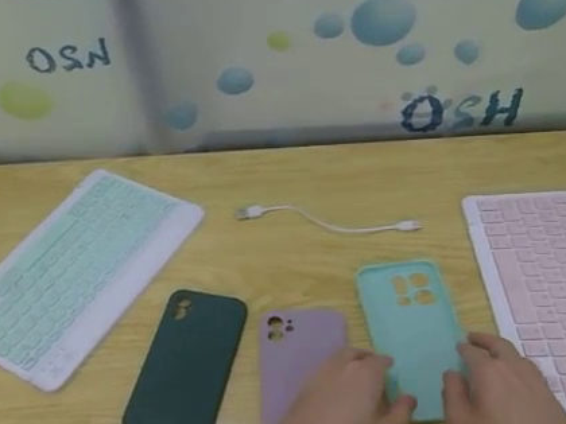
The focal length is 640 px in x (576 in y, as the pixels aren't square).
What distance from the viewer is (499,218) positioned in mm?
636

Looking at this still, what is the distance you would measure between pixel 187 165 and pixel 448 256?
29.6 centimetres

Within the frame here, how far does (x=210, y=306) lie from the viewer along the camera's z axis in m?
0.581

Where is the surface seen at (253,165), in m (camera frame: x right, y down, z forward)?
(-0.033, -0.058, 0.709)

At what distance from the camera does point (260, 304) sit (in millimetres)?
581

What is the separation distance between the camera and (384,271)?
1.952ft

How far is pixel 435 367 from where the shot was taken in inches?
21.37

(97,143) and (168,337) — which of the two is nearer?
(168,337)

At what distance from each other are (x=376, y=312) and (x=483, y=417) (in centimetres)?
17.7

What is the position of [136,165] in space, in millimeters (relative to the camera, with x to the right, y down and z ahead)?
(-166, -59, 711)

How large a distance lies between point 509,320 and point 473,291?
0.132 feet

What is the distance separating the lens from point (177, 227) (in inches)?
25.29

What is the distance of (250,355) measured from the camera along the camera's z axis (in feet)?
1.803

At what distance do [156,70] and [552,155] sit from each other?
1.405 feet

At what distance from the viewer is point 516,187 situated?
26.38 inches

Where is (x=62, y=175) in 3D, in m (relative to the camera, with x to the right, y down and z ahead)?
(-0.247, -0.045, 0.701)

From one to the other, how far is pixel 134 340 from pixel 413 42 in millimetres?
413

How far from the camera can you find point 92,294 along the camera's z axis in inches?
23.25

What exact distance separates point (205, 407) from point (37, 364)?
155mm
